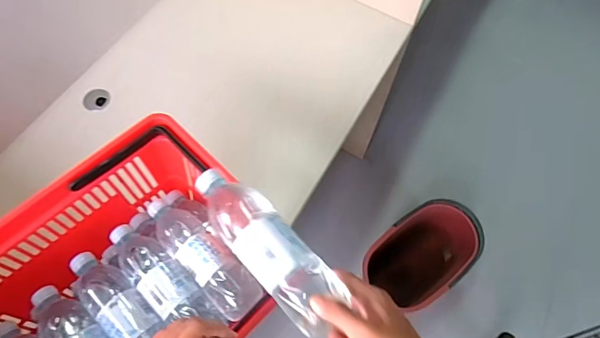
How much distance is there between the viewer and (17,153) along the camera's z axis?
2.764 feet

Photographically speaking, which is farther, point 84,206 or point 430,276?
point 430,276

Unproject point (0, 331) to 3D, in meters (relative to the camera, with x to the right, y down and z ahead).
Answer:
(-0.402, 0.218, 0.559)

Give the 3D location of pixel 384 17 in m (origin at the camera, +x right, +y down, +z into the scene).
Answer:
(0.213, -0.383, 1.051)

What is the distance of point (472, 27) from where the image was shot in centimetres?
261.9

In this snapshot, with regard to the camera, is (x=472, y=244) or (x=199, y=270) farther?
(x=472, y=244)

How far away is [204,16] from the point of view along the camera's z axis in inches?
42.35

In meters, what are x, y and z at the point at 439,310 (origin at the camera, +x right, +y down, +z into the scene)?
(0.461, 0.467, 1.377)

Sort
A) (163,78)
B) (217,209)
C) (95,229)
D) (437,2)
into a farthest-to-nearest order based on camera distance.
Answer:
(437,2), (163,78), (95,229), (217,209)

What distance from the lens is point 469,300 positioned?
1.383m

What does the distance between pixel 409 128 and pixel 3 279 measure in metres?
1.437

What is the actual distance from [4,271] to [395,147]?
1.377 meters

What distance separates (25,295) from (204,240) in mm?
279

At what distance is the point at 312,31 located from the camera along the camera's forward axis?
43.17 inches

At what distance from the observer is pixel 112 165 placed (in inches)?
23.51

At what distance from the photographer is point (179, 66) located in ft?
3.381

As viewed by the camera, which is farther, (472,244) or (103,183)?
(472,244)

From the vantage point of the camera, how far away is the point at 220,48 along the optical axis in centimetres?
107.2

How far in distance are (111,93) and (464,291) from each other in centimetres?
121.8

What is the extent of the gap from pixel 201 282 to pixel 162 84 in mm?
583

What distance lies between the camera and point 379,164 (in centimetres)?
165.9

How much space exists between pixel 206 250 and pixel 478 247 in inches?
40.05

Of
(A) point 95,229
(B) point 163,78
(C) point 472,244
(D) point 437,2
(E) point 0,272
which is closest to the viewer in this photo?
(E) point 0,272
